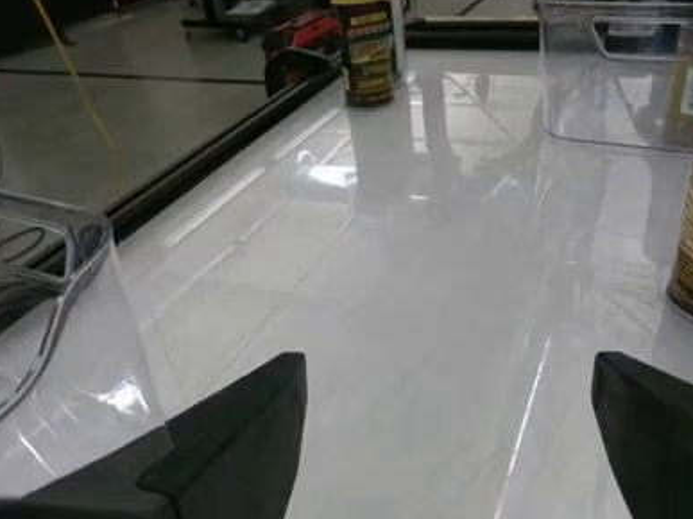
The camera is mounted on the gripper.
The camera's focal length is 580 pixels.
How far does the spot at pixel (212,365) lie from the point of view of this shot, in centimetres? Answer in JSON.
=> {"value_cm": 30.0}
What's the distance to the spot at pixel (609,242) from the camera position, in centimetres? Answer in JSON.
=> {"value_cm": 33.4}
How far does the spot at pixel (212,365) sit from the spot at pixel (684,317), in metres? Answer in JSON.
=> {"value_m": 0.239}
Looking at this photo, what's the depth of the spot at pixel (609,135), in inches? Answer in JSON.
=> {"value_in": 17.3}
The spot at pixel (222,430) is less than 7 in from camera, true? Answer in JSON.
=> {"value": true}
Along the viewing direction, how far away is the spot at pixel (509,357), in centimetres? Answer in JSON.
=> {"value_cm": 27.2}
